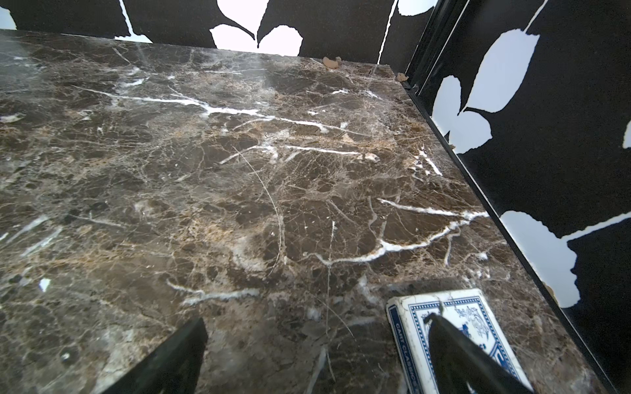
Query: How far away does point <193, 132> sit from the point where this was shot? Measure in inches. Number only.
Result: 9.1
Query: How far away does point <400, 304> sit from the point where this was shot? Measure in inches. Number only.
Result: 5.9
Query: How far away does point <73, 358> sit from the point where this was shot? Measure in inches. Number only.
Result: 4.8
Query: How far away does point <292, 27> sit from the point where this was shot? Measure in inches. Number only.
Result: 13.9
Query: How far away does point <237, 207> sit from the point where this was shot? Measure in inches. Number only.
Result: 7.5
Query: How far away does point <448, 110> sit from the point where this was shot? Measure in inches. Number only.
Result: 14.8
